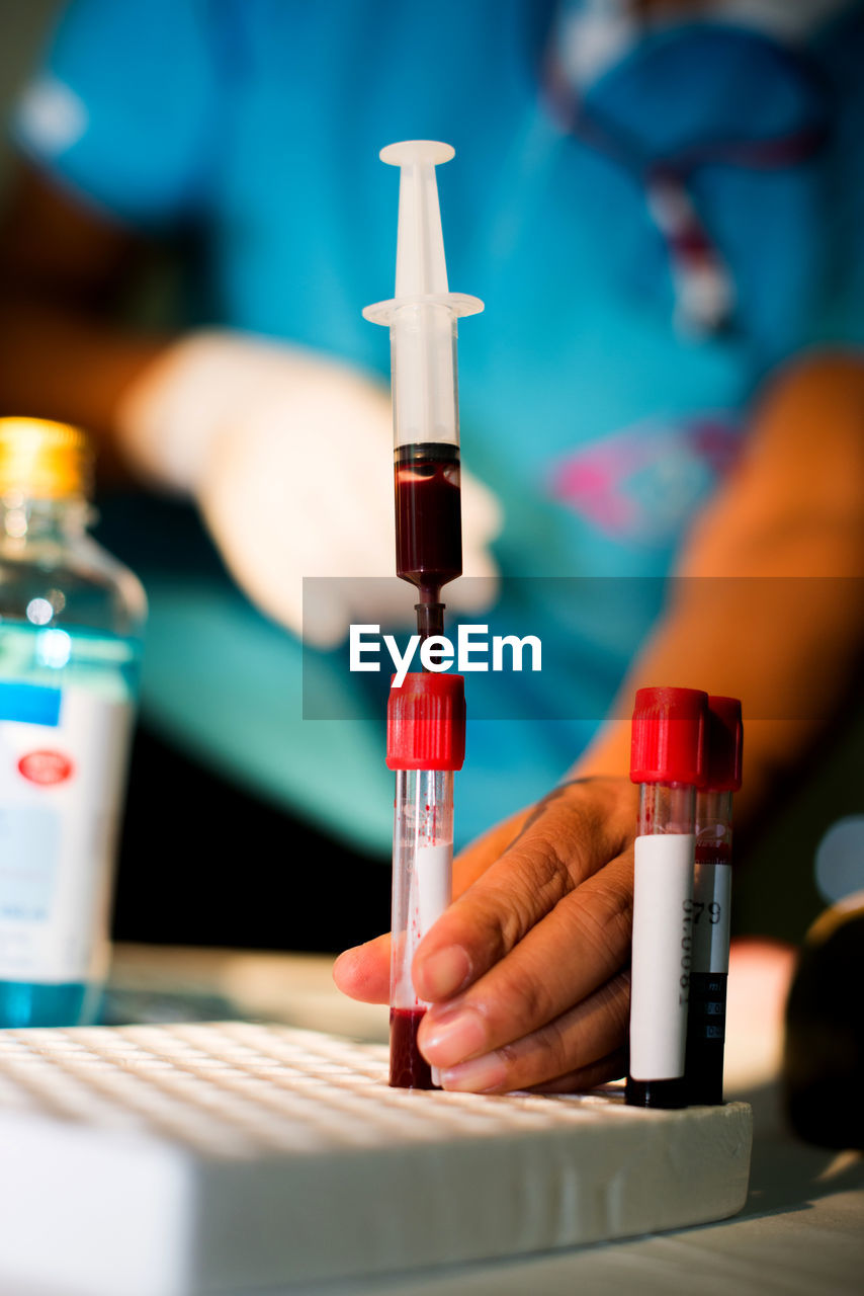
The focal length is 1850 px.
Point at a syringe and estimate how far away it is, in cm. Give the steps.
Location: (425, 385)
Edge pixels: (417, 140), (433, 634)
Apparent span = √((433 − 417)² + (634 − 140)²) = 494 px
Physical span ≈ 10.9 cm
Distance from the camera = focal length × physical span / apparent span = 1850 × 10.9 / 494 = 40.8 cm
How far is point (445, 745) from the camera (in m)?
0.40
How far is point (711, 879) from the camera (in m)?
0.40
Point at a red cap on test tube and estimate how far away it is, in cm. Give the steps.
Location: (669, 735)
Edge pixels: (662, 782), (675, 689)
Apparent span = √((675 − 662)² + (782 − 689)²) = 94 px
Physical span ≈ 2.0 cm
Distance from the camera = focal length × physical span / apparent span = 1850 × 2.0 / 94 = 39.4 cm
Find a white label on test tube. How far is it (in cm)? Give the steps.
Location: (661, 954)
Edge pixels: (656, 1078), (666, 834)
Apparent span = √((666 − 656)² + (1078 − 834)²) = 244 px
Physical span ≈ 5.0 cm
Distance from the camera = focal length × physical span / apparent span = 1850 × 5.0 / 244 = 37.9 cm
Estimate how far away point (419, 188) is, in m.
0.41
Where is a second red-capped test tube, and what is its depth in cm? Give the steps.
Location: (665, 887)
Edge pixels: (657, 1105), (673, 689)
Apparent span = √((673 − 657)² + (1105 − 689)²) = 416 px
Physical span ≈ 8.6 cm
Distance from the camera = focal length × physical span / apparent span = 1850 × 8.6 / 416 = 38.2 cm
